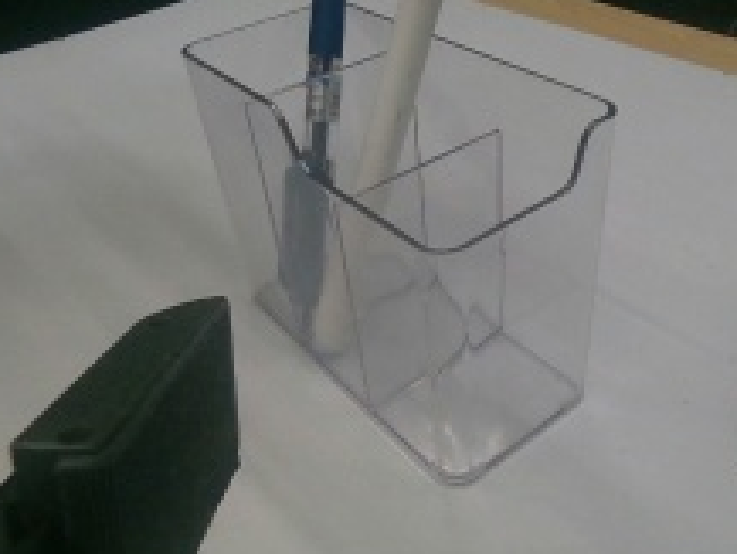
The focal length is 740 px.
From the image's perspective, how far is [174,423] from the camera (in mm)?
78

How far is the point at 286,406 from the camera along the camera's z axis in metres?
0.250

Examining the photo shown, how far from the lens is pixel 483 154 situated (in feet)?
0.712

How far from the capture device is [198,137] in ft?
1.372

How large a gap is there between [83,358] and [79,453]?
23.1 cm

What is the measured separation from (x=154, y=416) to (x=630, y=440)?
0.185m

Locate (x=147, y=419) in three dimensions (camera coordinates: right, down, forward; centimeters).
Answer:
(-2.1, 1.4, 7.2)

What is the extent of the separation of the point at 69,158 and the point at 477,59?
280mm

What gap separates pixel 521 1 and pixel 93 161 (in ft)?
1.216

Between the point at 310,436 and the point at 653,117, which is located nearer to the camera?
the point at 310,436

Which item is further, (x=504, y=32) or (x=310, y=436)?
(x=504, y=32)

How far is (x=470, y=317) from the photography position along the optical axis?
17.7cm

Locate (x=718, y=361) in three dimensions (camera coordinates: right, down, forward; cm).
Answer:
(12.0, 2.9, 24.5)

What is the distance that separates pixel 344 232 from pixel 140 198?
0.683 feet

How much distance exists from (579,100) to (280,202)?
0.295ft

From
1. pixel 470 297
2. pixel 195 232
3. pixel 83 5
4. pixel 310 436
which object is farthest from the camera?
pixel 83 5

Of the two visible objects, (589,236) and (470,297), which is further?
(589,236)

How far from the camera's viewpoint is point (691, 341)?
253mm

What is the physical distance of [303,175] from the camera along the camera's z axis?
19.9 cm

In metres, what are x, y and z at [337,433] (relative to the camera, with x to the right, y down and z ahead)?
(-0.009, 0.050, 0.238)

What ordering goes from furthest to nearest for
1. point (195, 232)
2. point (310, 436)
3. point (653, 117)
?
point (653, 117)
point (195, 232)
point (310, 436)

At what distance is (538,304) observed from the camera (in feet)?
0.634

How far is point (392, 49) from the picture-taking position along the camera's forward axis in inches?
8.82
